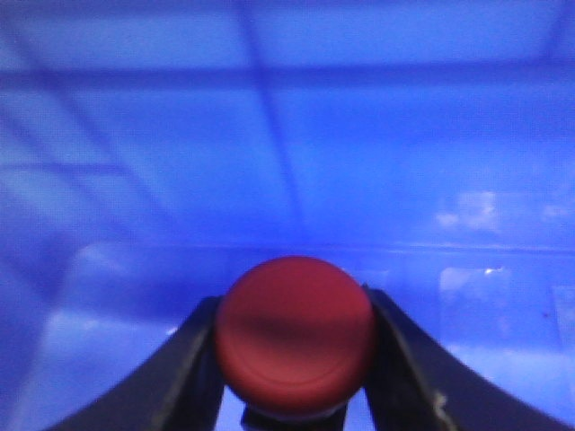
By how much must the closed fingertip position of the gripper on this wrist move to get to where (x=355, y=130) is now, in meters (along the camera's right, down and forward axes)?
(0.019, -0.054, 0.015)

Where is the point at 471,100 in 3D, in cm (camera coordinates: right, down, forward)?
(4.8, -2.8, 11.7)

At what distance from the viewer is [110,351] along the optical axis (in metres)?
0.22

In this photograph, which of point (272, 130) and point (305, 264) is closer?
point (305, 264)

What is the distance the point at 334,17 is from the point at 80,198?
0.14 meters

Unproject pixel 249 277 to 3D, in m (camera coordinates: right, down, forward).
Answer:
(-0.010, 0.016, 0.102)

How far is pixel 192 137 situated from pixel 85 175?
0.181 ft

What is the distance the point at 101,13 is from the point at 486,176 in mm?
123

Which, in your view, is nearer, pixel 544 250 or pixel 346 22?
pixel 346 22

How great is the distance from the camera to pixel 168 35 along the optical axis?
108 mm

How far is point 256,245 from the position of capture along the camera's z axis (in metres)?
0.22

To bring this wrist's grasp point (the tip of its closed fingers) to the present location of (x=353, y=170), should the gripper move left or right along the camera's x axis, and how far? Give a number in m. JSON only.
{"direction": "right", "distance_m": 0.021}

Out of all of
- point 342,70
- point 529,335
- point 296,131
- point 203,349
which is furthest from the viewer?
point 529,335

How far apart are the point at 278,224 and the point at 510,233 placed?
0.10 m

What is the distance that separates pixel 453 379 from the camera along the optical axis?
7.4 cm

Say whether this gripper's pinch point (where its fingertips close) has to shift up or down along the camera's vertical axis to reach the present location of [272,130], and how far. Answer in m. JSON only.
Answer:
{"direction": "up", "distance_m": 0.055}

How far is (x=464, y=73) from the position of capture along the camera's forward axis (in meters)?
0.11

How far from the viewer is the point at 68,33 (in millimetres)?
110

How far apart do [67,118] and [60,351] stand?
0.13 m

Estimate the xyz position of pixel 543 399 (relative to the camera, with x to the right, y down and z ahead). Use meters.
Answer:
(0.104, 0.079, 0.182)

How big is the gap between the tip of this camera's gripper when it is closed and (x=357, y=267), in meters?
0.10

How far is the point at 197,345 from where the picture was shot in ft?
0.29

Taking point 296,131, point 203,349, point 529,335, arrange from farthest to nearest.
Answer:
1. point 529,335
2. point 296,131
3. point 203,349

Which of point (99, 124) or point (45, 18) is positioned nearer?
point (45, 18)

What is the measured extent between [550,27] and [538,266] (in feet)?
0.45

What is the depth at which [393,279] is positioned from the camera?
0.693 ft

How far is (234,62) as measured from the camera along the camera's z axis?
0.11 metres
